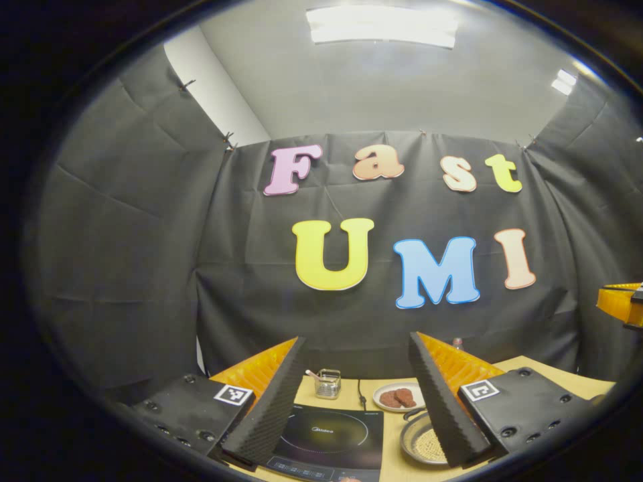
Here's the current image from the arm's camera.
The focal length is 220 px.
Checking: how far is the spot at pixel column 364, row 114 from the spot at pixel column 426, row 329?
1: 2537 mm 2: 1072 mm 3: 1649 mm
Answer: 1
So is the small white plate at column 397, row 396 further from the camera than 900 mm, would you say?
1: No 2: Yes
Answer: 1
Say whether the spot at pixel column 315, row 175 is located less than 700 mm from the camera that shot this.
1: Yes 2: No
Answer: 2
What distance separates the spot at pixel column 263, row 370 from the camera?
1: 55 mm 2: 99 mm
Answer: 2
